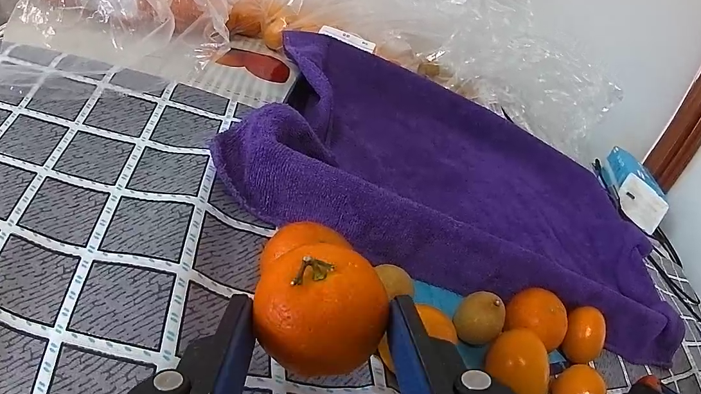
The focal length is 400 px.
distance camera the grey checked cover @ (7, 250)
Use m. 0.124 m.
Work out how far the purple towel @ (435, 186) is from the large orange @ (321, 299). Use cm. 19.1 cm.
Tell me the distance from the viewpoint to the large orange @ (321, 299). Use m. 0.101 m.
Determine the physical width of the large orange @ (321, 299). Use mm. 37 mm.
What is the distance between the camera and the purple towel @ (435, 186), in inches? 10.6 in.
